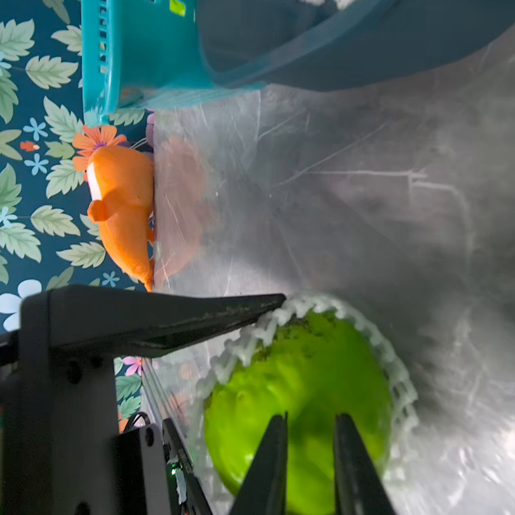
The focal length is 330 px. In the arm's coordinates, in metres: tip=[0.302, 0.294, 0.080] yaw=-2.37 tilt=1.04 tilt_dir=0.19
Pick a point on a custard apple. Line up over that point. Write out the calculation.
Custard apple: pixel (304, 380)
Spot straight below the gripper: (443, 381)
Gap right in the image ~ -0.016 m
Gap up in the image ~ 0.008 m
Image right, in the arm's axes = (cos(yaw), sin(yaw)) = (cos(-2.37), sin(-2.37)) = (-0.717, -0.697)
Image up, in the arm's axes = (-sin(yaw), cos(yaw)) = (0.697, -0.717)
Move = gap right * image right + gap up * image up = -0.016 * (-0.717, -0.697) + 0.008 * (0.697, -0.717) = (0.017, 0.005) m
Goal = tip + move = (0.302, 0.294) + (0.017, 0.005) = (0.319, 0.299) m
Length of the move = sqrt(0.017**2 + 0.005**2) = 0.018 m
Lined up before moving (within 0.02 m)? 0.018 < 0.02, so yes
